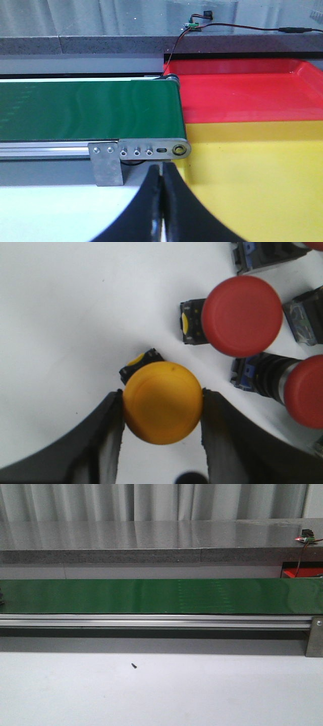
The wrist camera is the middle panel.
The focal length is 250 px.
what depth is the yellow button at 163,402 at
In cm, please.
11.3 cm.

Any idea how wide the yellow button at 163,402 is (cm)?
3.7 cm.

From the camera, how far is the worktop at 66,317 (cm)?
17.9 cm.

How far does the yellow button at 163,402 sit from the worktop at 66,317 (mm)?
107 mm.

